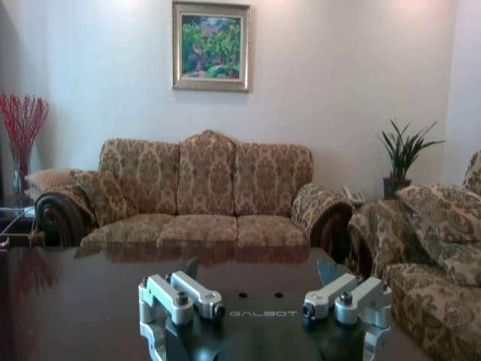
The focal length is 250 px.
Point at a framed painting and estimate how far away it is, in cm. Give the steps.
Pixel: (211, 47)
Opposite edges: (173, 45), (251, 46)
Apparent size = sqrt((251 - 173)**2 + (46 - 45)**2) = 78 px
Real size ~ 80.7 cm
Depth = focal length * real size / apparent size = 250 * 80.7 / 78 = 258.7 cm
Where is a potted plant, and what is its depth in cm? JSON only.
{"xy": [402, 154], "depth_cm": 248.1}
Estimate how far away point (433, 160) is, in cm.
273.8
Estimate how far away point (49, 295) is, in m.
0.914
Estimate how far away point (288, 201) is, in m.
2.333
